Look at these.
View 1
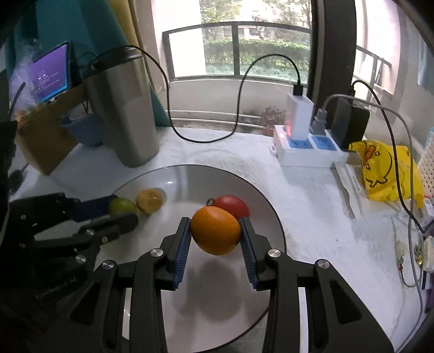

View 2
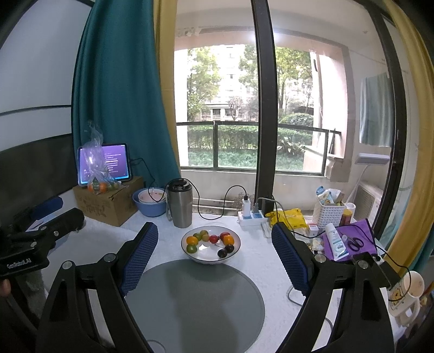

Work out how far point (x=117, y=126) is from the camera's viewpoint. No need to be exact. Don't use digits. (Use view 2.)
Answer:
Twenty-five inches.
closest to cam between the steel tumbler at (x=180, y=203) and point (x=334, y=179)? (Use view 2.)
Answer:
The steel tumbler at (x=180, y=203).
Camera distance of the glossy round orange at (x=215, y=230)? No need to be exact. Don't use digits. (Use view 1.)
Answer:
Four inches.
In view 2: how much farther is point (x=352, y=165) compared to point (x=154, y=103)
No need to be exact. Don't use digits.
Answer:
Forty-five inches.
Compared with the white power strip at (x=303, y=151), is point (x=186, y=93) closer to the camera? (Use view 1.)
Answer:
No.
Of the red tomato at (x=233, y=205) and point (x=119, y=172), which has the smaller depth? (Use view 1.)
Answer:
The red tomato at (x=233, y=205).
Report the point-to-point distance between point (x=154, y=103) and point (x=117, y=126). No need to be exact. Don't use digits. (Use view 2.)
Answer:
Eleven inches.
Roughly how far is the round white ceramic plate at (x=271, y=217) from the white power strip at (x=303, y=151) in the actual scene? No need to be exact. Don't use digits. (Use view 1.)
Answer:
Five inches.
